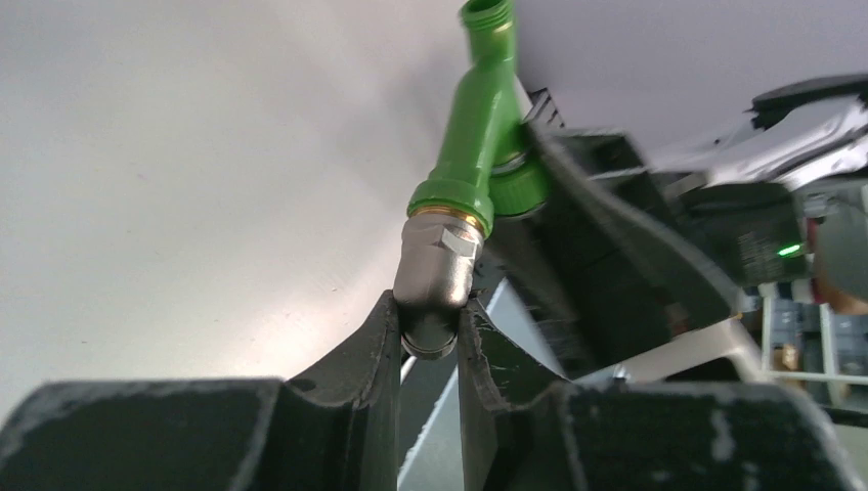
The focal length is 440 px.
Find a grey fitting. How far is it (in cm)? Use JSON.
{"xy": [441, 240], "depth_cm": 13.5}
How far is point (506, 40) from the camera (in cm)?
16.9
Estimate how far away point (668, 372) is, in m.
0.218
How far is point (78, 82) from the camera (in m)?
0.322
